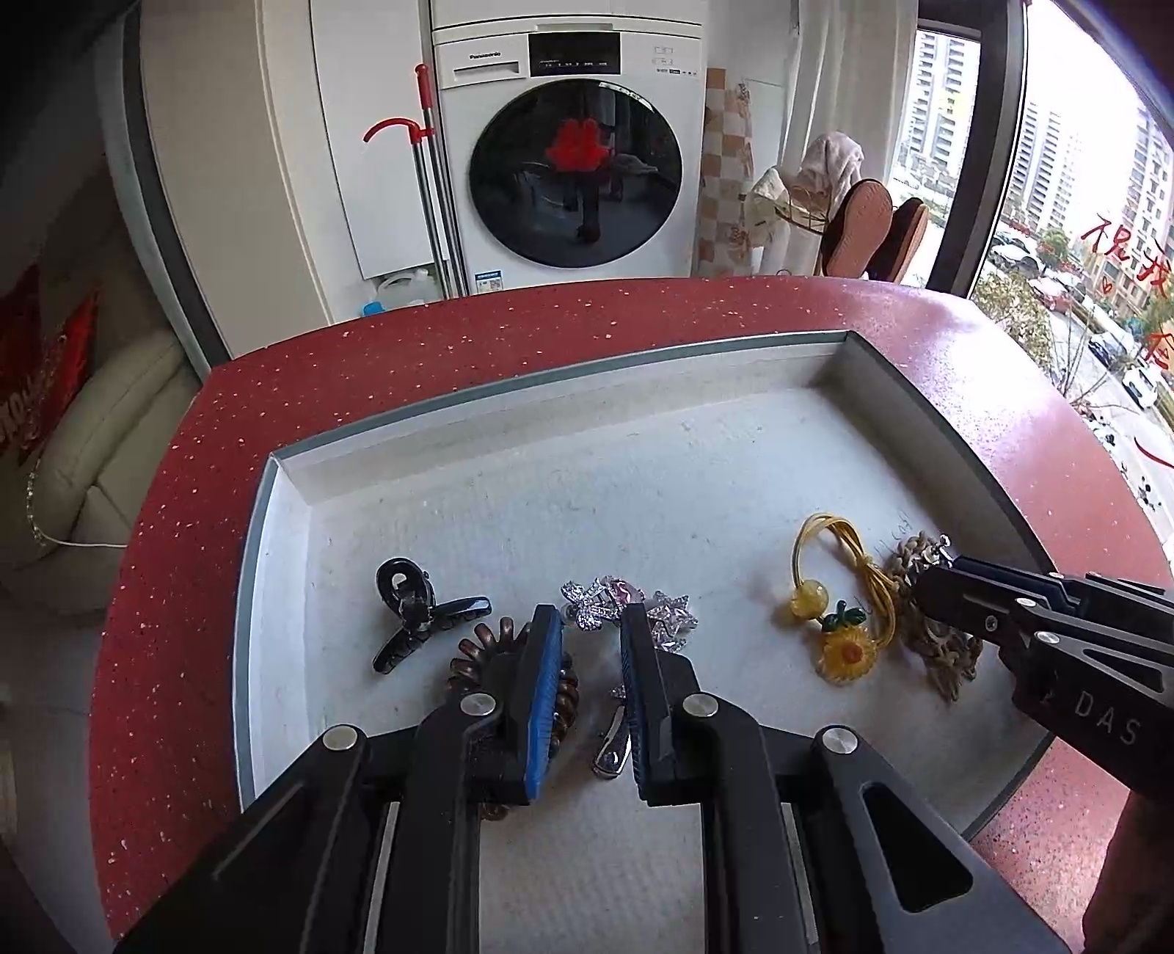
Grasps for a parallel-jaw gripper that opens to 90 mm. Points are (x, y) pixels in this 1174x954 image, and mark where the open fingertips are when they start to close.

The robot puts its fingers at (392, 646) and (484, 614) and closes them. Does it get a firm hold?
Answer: No

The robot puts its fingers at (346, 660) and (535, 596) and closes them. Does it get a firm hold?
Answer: Yes

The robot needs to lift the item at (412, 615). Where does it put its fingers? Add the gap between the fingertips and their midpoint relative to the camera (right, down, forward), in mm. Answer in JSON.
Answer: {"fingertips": [[409, 744], [434, 529]], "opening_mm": 79, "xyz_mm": [-57, 41, 138]}

